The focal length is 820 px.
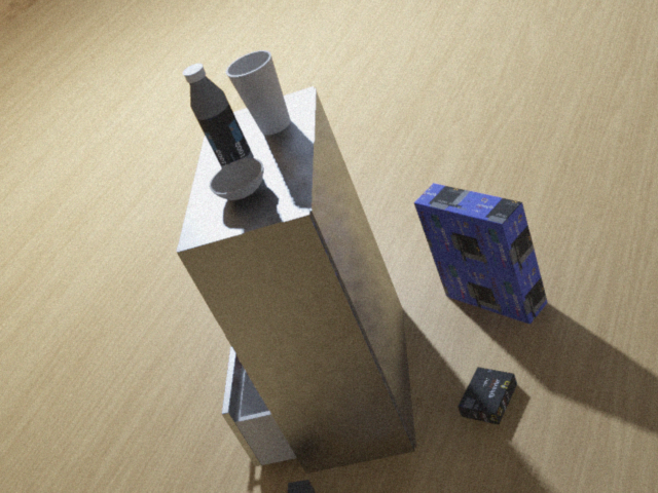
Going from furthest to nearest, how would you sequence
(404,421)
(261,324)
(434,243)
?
(434,243), (404,421), (261,324)

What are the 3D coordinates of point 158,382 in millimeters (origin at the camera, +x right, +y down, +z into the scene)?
(-355, 285, 1706)

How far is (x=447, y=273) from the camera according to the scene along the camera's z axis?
155.7 cm

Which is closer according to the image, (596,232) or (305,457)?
(305,457)

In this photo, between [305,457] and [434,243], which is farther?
[434,243]

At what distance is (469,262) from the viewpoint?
1485mm

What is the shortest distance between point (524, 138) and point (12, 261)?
145.1 centimetres

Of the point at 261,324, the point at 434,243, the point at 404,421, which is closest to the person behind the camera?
the point at 261,324

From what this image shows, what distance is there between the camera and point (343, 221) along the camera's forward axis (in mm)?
1271

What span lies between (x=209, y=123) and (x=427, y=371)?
0.616 m

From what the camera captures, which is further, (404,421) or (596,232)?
(596,232)

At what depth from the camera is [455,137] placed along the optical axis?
2041mm

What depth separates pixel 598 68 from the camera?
2.061 m

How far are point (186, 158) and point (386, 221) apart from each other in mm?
831

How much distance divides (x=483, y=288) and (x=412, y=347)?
0.562 feet

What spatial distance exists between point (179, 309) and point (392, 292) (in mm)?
566

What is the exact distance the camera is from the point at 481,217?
1.381 metres

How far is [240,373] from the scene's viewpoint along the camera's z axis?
1.436 metres

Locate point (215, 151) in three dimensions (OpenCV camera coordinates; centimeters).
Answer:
(-16.6, -13.9, 119.9)

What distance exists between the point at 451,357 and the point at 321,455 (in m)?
0.301

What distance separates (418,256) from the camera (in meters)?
1.737

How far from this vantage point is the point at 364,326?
120.8 cm

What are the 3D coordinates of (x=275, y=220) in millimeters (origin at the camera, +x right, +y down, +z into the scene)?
(-71, -34, 1080)
